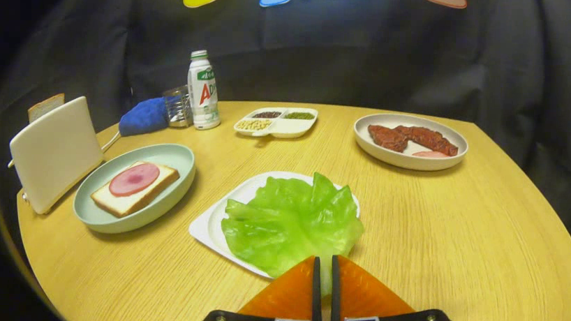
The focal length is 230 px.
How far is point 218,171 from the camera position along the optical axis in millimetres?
331

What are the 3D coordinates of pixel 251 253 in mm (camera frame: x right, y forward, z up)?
(-29, 163, -82)

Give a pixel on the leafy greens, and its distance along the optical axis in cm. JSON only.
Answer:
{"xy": [292, 222], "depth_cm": 17.1}

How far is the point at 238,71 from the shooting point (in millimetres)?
693

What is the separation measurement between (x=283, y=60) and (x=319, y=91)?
0.155 meters

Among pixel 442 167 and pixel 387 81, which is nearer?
pixel 442 167

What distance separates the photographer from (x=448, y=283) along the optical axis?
0.411 feet

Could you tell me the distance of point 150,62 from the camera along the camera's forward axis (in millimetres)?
817

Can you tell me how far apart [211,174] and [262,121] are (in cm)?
19.9

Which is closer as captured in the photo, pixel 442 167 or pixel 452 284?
pixel 452 284

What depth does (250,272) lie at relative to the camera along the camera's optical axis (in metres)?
0.169

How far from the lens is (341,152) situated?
1.184 feet

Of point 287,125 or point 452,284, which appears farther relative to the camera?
point 287,125

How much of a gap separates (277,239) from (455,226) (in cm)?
18.7

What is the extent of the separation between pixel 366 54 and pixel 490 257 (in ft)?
1.984

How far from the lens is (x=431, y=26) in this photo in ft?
1.384

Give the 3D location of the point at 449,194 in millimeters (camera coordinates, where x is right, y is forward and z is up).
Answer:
(206, 234, -49)

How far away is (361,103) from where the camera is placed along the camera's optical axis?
0.623 m
